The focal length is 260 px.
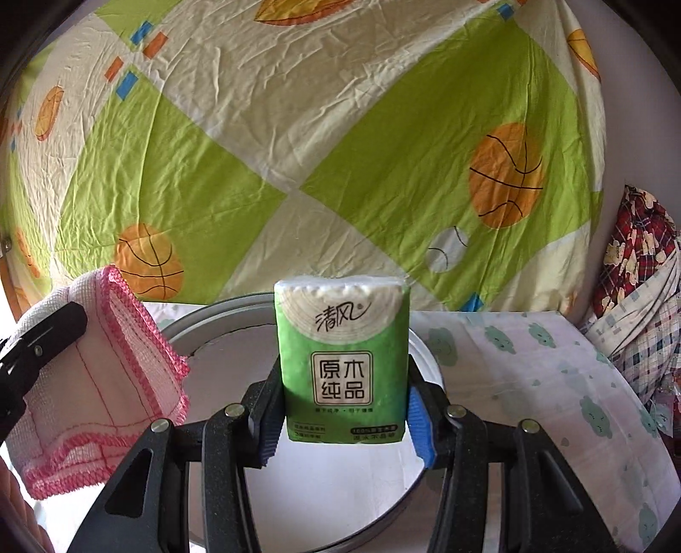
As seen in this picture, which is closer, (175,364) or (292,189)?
(175,364)

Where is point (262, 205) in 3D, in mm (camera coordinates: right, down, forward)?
(-103, -111, 307)

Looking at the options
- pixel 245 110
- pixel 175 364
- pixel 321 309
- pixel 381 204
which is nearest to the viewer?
pixel 321 309

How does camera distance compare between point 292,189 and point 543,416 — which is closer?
point 543,416

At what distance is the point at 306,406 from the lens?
0.093 metres

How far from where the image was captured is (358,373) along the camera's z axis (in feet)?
0.300

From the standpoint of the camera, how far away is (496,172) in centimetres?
29.0

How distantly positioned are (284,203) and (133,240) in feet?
0.824

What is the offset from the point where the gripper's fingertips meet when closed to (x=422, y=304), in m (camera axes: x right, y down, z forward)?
(0.120, -0.018, 0.262)

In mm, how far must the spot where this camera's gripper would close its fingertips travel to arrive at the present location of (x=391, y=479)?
114

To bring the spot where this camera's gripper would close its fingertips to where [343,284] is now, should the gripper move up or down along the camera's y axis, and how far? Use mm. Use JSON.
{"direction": "up", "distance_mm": 40}

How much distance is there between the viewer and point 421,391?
0.089 metres

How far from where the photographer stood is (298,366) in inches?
3.65

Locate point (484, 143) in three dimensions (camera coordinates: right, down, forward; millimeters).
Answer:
(192, -203, 275)

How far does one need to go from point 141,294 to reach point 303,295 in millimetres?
450

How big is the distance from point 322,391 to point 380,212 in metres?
0.287

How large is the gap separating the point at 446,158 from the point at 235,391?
375 millimetres

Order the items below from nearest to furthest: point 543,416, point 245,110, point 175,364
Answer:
point 175,364
point 543,416
point 245,110

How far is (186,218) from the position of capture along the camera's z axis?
29.8cm

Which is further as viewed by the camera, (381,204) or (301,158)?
(381,204)

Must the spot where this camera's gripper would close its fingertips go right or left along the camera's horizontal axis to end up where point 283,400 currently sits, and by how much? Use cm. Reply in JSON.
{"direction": "left", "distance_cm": 2.4}

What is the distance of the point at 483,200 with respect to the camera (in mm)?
311

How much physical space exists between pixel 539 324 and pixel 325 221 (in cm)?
38.7

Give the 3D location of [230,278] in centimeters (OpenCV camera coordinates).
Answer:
(-17.4, -2.2, 37.4)

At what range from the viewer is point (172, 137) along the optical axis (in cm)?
23.8

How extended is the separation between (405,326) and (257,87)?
311 millimetres

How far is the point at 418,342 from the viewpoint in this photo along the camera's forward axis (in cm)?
22.5
